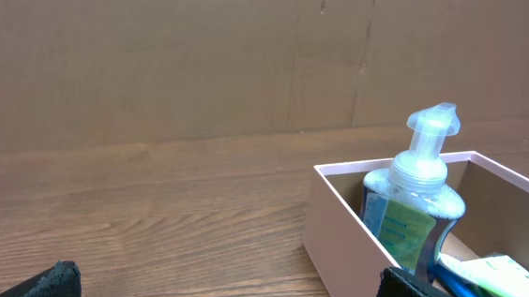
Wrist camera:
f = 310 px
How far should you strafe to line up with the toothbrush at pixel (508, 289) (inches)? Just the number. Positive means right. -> +9.4
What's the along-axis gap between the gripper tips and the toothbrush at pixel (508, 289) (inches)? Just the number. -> 4.7
